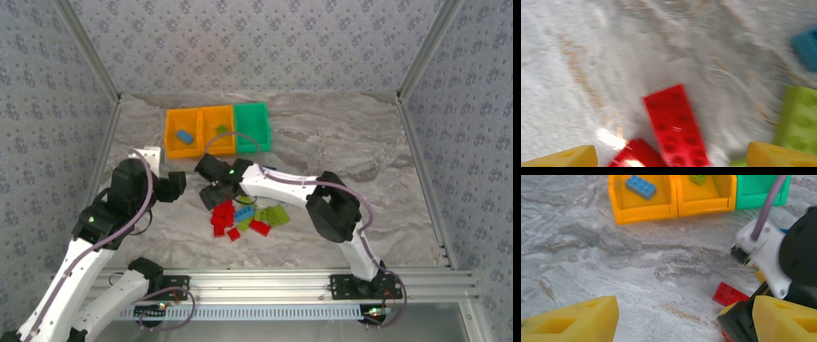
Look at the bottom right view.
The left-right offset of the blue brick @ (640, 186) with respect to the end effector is 96mm to the left.
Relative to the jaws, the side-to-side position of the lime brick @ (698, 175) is 32mm to the right.
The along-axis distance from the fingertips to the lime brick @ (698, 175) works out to 396mm.
